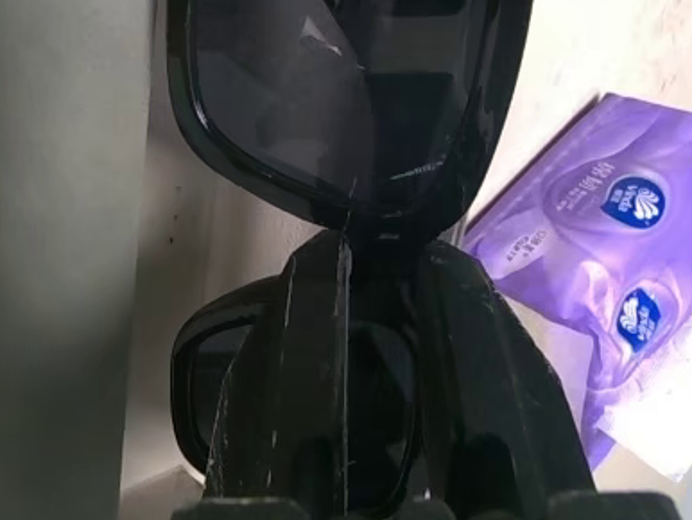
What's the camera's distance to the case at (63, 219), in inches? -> 4.5 inches
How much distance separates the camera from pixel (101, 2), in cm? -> 10.0 centimeters
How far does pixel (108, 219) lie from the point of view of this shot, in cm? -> 11.5 centimeters
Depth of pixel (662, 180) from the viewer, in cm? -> 25.4 centimeters
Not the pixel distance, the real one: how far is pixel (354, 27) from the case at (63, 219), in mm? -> 56 millimeters
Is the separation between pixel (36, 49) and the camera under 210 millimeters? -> yes
